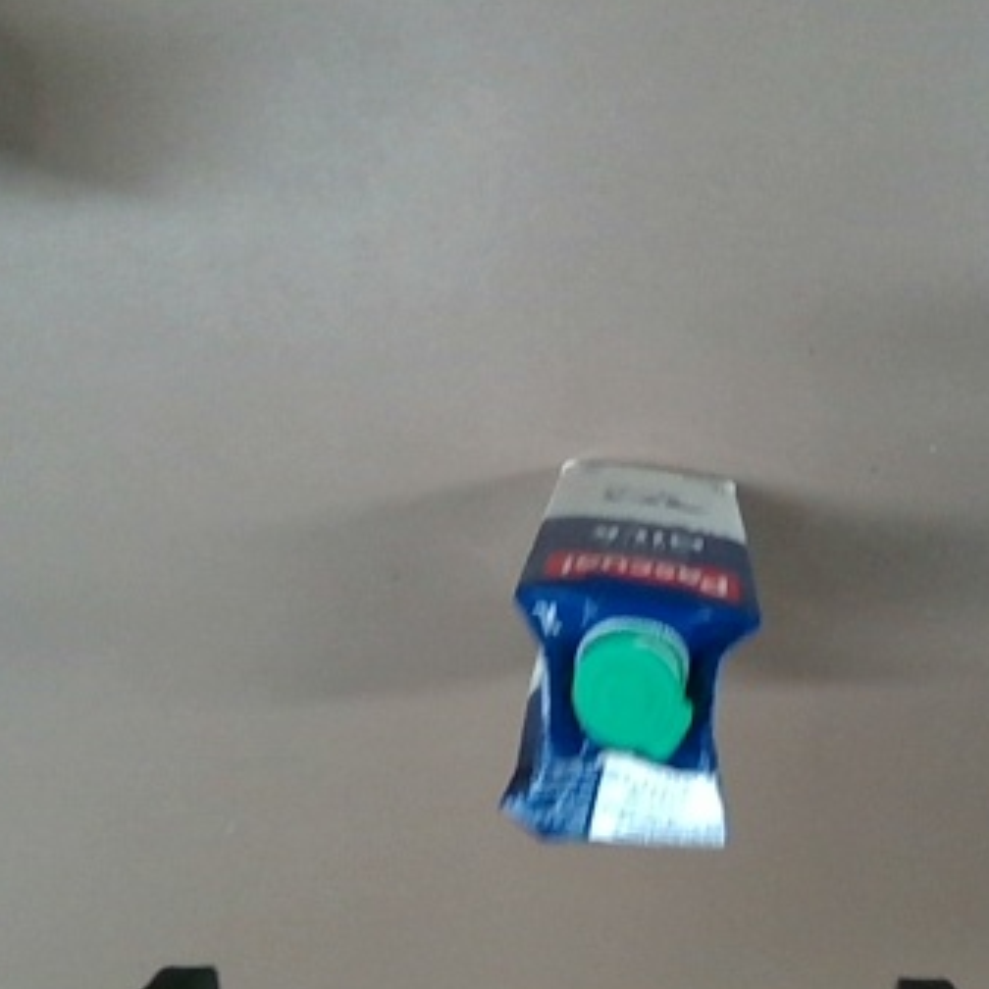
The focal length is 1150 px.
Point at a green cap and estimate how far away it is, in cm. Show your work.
Location: (628, 690)
Endpoints: (632, 622), (632, 754)
Apparent size = 754 − 622 = 132 px
Actual size ≈ 3.7 cm
Distance = focal length × actual size / apparent size = 1150 × 3.7 / 132 = 32.2 cm
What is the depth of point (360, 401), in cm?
49.5
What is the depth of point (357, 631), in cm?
52.8
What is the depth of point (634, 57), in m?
0.45
